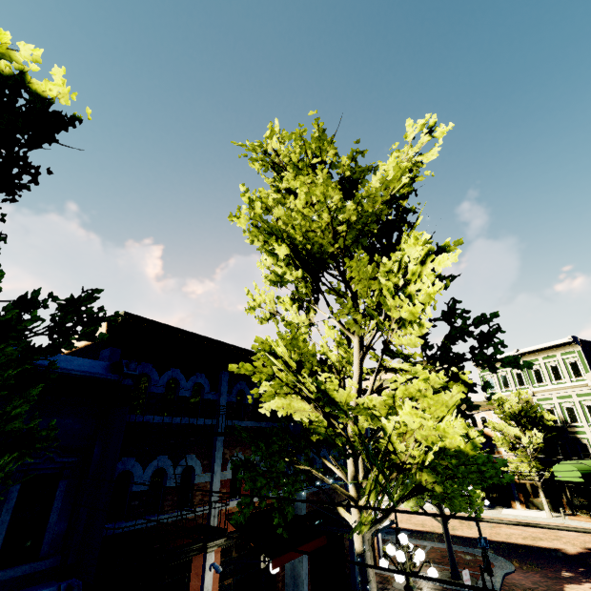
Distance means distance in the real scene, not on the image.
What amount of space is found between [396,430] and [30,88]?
859cm

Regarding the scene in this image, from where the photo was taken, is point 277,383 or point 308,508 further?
point 308,508

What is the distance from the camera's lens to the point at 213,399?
35.3ft

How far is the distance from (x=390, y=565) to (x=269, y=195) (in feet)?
63.9

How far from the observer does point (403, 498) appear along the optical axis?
23.6 ft

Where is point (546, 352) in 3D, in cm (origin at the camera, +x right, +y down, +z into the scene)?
(2475, 555, 2989)

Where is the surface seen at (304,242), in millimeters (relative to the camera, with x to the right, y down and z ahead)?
(269, -1536, 8817)

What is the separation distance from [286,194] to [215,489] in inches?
387

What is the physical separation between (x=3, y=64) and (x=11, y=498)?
6768 mm

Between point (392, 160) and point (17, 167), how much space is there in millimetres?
10551

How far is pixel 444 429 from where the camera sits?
587cm

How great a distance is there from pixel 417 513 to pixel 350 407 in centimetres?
446

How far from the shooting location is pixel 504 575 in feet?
48.5

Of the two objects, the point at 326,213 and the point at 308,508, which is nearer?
the point at 326,213

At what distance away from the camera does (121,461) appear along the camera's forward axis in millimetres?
7869

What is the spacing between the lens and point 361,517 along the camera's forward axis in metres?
6.92

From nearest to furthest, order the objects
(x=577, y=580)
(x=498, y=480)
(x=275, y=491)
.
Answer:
(x=498, y=480) < (x=275, y=491) < (x=577, y=580)

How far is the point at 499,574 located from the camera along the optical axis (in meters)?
14.7

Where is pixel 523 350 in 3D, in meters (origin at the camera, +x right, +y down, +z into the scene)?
(23.74, 5.66, 31.55)

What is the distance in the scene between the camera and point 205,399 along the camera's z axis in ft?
34.3

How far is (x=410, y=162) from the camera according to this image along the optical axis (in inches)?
433

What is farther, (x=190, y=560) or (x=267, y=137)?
(x=267, y=137)

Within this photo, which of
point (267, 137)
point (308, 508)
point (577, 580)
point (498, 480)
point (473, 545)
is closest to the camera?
point (498, 480)
